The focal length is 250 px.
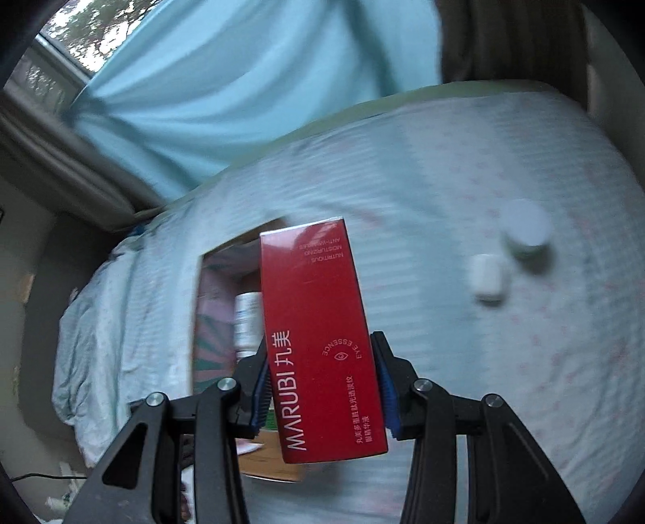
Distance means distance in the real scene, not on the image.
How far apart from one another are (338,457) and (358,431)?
0.043 feet

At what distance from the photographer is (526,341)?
8.32 inches

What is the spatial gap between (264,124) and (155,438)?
2.964 feet

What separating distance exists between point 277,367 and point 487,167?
40.3 cm

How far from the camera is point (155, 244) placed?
27.52 inches

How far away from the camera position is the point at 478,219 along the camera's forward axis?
28.7cm

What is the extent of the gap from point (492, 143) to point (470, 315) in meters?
0.299

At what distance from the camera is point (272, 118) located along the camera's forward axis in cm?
71.0

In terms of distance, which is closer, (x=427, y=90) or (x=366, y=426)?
(x=366, y=426)

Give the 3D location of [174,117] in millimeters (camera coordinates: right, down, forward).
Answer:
(-535, -566, 638)

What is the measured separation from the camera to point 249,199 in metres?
0.519

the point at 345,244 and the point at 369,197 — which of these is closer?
the point at 345,244

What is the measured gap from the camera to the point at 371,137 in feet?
1.392

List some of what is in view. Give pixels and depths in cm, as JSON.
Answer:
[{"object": "red MARUBI carton", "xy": [319, 335], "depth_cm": 8.9}, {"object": "white earbud case", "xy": [488, 278], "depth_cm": 24.6}, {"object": "blue curtain", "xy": [242, 93], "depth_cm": 61.0}, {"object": "bow-print bedspread", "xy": [504, 363], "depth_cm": 21.7}, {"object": "white lid", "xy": [526, 234], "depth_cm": 21.7}, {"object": "box", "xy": [218, 306], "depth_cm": 36.4}]

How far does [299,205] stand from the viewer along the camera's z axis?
0.439 meters

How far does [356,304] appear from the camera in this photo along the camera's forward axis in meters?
0.092

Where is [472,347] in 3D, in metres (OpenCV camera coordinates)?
(0.175, 0.085, 0.244)

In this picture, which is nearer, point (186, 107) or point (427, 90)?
point (427, 90)
